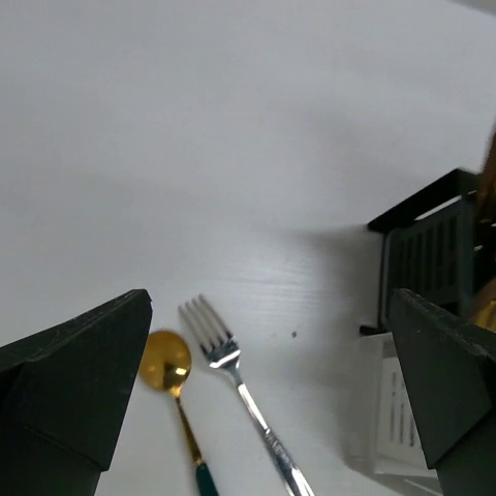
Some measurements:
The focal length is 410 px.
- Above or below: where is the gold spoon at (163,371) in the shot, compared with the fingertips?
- In the shot, the gold spoon at (163,371) is below the fingertips.
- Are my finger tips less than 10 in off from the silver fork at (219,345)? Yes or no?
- yes
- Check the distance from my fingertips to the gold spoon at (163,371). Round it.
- The gold spoon at (163,371) is 0.18 m away.
